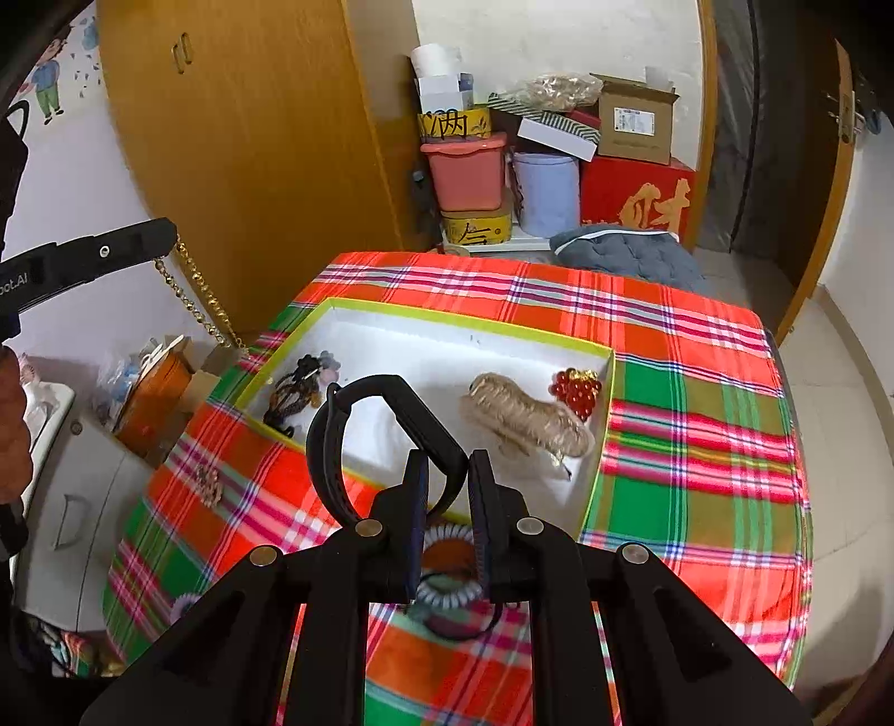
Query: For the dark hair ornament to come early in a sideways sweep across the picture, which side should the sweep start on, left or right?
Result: left
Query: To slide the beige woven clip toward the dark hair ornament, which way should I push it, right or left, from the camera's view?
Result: left
